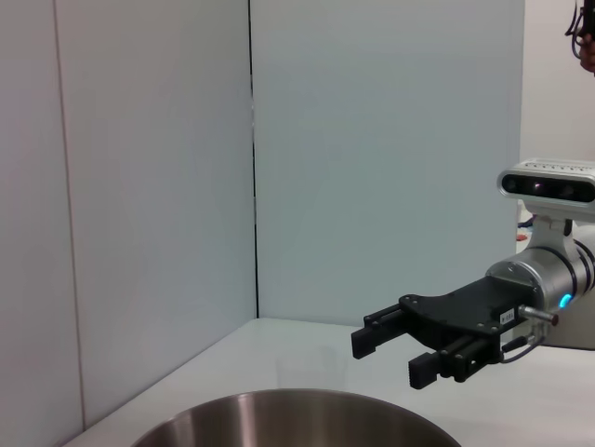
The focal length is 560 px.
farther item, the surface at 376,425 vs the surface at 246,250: the surface at 246,250
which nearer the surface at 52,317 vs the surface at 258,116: the surface at 52,317
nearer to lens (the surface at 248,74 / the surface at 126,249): the surface at 126,249
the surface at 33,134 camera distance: 51.7cm
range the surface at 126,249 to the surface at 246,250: 30.0cm
